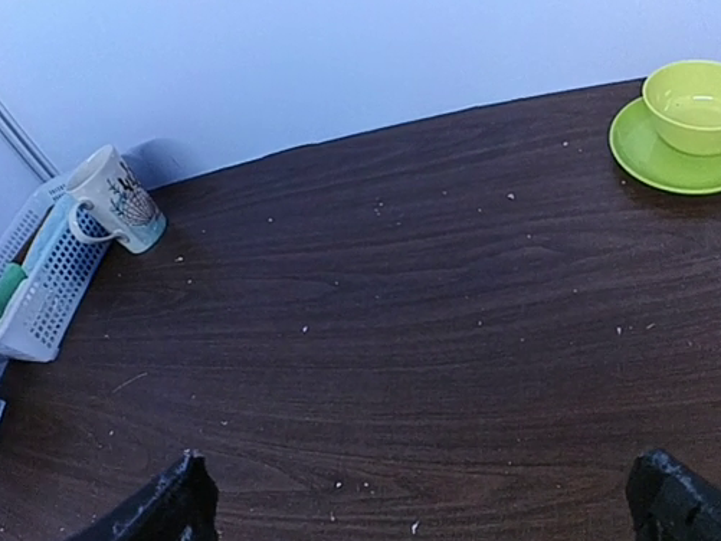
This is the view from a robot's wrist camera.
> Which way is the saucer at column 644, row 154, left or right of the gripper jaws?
right
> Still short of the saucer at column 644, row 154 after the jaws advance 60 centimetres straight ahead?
no
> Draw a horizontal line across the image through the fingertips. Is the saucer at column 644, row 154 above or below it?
above
